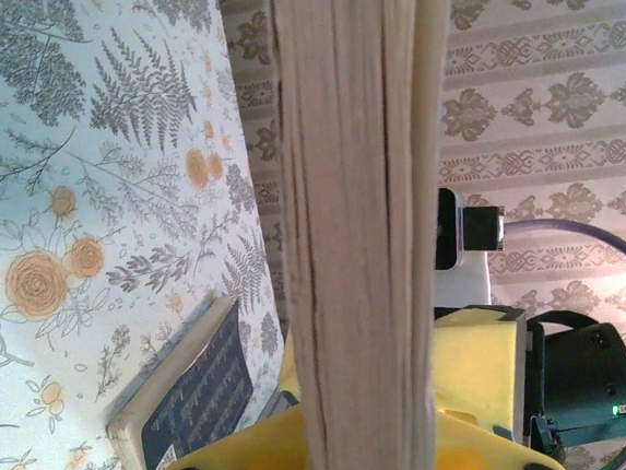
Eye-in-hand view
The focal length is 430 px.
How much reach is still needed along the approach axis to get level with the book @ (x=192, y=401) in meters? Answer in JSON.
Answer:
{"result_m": 0.209}
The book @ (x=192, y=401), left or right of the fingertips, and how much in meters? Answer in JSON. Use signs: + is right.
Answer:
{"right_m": -0.142}
